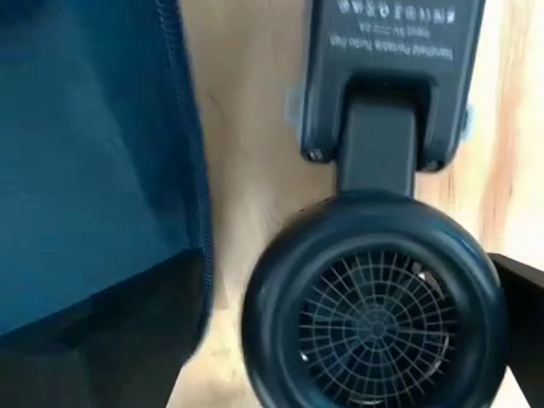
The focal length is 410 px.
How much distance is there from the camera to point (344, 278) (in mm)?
79

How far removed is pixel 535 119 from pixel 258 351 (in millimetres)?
106

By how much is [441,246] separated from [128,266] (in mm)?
100

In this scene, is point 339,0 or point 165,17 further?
point 165,17

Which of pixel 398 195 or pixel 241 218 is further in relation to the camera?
pixel 241 218

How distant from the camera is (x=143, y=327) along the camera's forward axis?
2.95 inches

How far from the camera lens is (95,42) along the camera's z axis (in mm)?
118

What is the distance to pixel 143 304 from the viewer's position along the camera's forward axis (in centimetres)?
7.5

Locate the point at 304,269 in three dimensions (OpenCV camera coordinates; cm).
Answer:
(0.6, 1.2, 7.9)

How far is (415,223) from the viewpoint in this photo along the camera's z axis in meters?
0.076

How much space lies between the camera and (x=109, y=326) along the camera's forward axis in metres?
0.067

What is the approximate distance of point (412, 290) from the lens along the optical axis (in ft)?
0.258

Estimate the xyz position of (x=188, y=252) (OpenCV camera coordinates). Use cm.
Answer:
(-2.0, 1.2, 10.2)

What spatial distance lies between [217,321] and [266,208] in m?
0.047

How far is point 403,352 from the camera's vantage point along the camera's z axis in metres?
0.080

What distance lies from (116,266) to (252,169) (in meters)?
0.054

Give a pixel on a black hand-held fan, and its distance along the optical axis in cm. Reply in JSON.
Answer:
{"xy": [374, 311], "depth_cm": 8.0}

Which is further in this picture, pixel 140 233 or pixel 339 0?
pixel 140 233
